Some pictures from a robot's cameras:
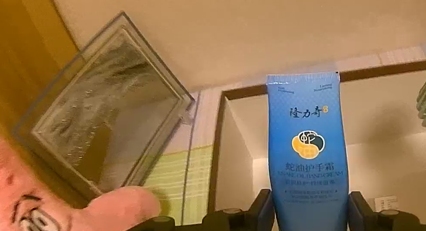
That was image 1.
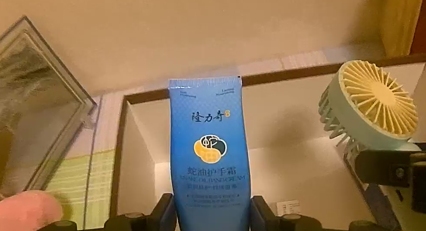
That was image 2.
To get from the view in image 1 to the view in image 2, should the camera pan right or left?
right
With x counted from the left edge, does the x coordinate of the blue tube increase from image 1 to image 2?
no
